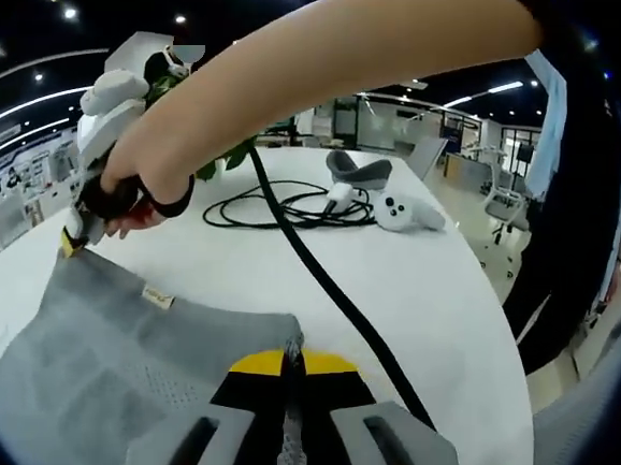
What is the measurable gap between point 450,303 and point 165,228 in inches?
16.72

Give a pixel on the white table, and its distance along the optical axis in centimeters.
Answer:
(417, 298), 21.4 centimeters

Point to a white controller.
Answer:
(406, 212)

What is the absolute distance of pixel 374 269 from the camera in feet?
0.85

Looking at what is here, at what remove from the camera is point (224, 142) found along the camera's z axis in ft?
0.33

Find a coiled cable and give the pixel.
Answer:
(288, 208)

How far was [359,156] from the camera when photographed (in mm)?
1212

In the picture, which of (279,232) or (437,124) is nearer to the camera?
(279,232)

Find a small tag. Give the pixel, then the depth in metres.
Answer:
[156,298], 0.182 metres

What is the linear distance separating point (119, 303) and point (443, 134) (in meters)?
7.17

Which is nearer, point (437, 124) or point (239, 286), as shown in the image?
point (239, 286)

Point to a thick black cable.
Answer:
[330, 286]

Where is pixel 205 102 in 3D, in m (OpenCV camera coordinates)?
(-0.046, -0.059, 0.083)

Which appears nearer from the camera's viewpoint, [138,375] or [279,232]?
[138,375]

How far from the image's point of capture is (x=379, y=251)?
11.66 inches

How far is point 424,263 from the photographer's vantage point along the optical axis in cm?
27.4

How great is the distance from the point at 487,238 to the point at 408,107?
496.5cm

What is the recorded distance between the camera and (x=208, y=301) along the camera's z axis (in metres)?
0.20

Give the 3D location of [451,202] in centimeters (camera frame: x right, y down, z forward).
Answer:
(239.7, -54.2, 331.6)

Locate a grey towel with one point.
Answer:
(105, 372)

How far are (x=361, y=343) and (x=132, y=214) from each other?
0.22m

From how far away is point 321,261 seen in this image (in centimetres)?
26.9

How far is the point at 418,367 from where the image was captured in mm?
140
